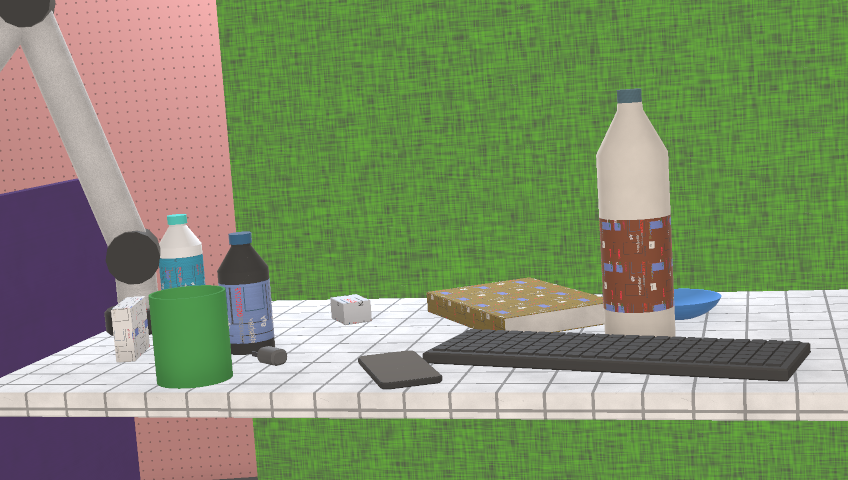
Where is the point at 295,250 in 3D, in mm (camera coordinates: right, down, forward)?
(-239, 20, 2390)

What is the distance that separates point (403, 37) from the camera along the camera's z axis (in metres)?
2.279

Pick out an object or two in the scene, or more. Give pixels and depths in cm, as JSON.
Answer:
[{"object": "mug", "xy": [190, 336], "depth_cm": 150.6}]

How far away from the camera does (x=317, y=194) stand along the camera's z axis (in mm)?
2363

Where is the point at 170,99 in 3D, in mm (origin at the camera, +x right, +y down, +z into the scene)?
(-801, -444, 4064)

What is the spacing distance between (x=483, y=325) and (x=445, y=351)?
0.165 m

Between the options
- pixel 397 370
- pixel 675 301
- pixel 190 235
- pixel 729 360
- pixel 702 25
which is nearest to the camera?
pixel 729 360

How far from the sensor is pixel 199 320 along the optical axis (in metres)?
1.507

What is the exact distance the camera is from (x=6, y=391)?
1560mm

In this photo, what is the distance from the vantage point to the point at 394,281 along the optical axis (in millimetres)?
2351

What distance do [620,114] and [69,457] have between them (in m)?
0.998

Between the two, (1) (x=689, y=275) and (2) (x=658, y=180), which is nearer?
(2) (x=658, y=180)

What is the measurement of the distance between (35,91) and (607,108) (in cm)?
241.5

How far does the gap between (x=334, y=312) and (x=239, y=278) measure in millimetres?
235

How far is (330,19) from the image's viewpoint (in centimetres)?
230.7

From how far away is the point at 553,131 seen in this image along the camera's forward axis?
2238 millimetres

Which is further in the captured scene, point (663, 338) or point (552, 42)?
point (552, 42)

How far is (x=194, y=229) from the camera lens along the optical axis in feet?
13.521
